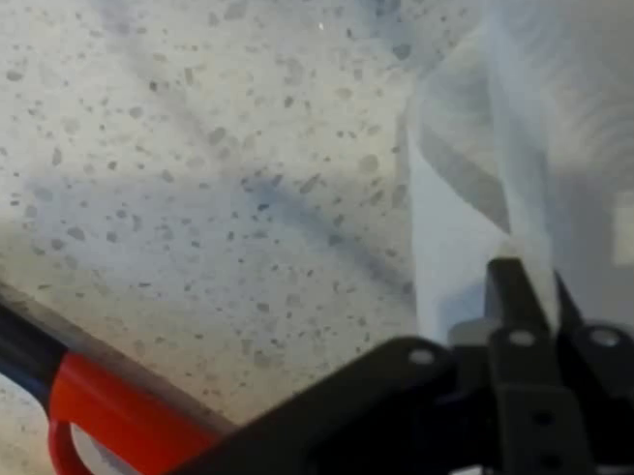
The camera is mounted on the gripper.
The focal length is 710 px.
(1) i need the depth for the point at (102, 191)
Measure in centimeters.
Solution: about 20.2 cm
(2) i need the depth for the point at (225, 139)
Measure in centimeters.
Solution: about 19.6 cm
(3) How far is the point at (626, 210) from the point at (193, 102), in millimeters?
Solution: about 124 mm
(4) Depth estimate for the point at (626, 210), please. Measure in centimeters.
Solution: about 19.5 cm
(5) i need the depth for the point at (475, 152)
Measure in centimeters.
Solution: about 18.8 cm
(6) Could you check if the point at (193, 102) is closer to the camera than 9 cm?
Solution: no
